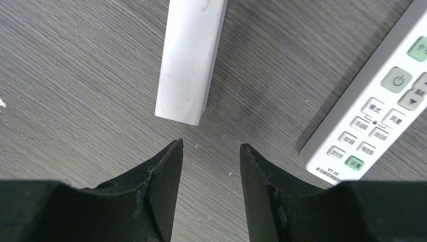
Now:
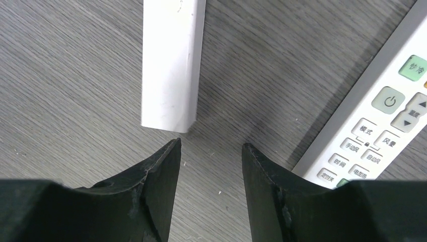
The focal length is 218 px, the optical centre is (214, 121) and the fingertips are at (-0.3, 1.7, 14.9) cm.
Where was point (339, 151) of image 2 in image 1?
[349, 129]
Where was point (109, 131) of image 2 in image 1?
[120, 115]
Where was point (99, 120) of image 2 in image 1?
[110, 103]
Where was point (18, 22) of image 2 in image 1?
[27, 2]
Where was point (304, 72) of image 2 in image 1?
[315, 55]
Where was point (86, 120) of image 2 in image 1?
[97, 103]
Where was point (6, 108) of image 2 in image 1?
[13, 91]
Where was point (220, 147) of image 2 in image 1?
[232, 129]
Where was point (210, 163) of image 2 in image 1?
[221, 144]
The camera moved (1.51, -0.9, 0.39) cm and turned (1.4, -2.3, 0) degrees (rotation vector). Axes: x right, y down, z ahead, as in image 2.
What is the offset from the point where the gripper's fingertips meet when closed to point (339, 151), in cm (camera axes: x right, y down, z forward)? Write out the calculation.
Same point in image 1: (349, 129)
Lens distortion: small
Without the rotation = (349, 129) rotated by (-1.4, 2.3, 0) degrees = (362, 135)
Parallax in x = 362 - 339 = 23 px
Pixels from centre = 362 - 214 = 148 px
Depth = (focal length * move right - pixels from centre * move ahead) / parallax = (218 * 1.51 - 148 * 0.39) / 23 = (329.18 - 57.72) / 23 = 271.46 / 23 = 11.8 cm
Right of the camera = (x - centre x) * depth / focal length = (339 - 214) * 11.8 / 218 = 6.8 cm
Down from the camera = (y - centre y) * depth / focal length = (151 - 121) * 11.8 / 218 = 1.6 cm
Offset = (right, down, depth) - fingertips = (6.8, 1.6, 11.8) - (-0.3, 1.7, 14.9) = (7.1, -0.1, -3.1) cm
Between the fingers? no
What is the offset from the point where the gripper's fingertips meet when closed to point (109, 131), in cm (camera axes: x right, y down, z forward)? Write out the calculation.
Same point in image 1: (120, 115)
Lens distortion: small
Without the rotation = (120, 115) rotated by (-1.4, 2.3, 0) degrees = (130, 120)
Parallax in x = 130 - 109 = 21 px
Pixels from centre = 130 - 214 = -84 px
Depth = (focal length * move right - pixels from centre * move ahead) / parallax = (218 * 1.51 - (-84) * 0.39) / 21 = (329.18 - (-32.76)) / 21 = 361.94 / 21 = 17.2 cm
Right of the camera = (x - centre x) * depth / focal length = (109 - 214) * 17.2 / 218 = -8.3 cm
Down from the camera = (y - centre y) * depth / focal length = (131 - 121) * 17.2 / 218 = 0.8 cm
Offset = (right, down, depth) - fingertips = (-8.3, 0.8, 17.2) - (-0.3, 1.7, 14.9) = (-8.0, -0.9, 2.3) cm
Between the fingers? no
